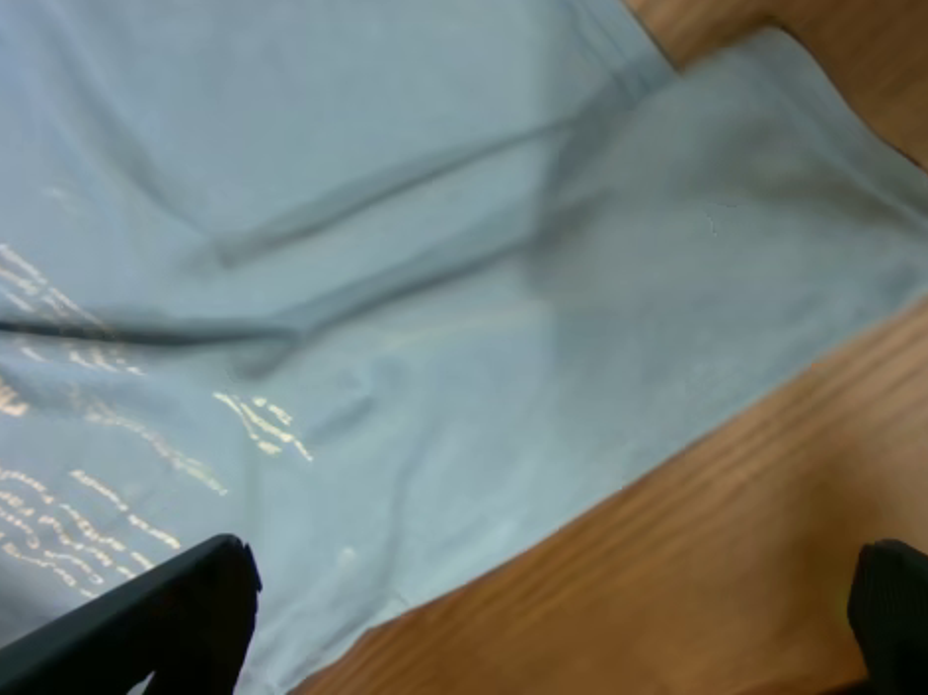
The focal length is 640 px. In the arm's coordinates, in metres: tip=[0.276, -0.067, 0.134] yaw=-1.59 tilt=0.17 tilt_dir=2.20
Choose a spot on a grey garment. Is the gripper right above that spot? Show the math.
Grey garment: at (382, 261)
Spot straight below the gripper: (613, 228)
Offset right in the picture ≈ -0.085 m
Offset up in the picture ≈ -0.018 m
Picture right, in the arm's axes = (cos(yaw), sin(yaw)) = (cos(-1.59), sin(-1.59)) = (-0.019, -1.000)
Picture up, in the arm's axes = (-sin(yaw), cos(yaw)) = (1.000, -0.019)
Move = offset right × picture right + offset up × picture up = -0.085 × (-0.019, -1.000) + (-0.018) × (1.000, -0.019) = (-0.016, 0.085) m
Target = tip + move = (0.276, -0.067) + (-0.016, 0.085) = (0.260, 0.018) m
Distance to move = √((-0.016)² + 0.085²) = 0.086 m
Lined up (within 0.02 m)? 0.086 ≥ 0.02, so no
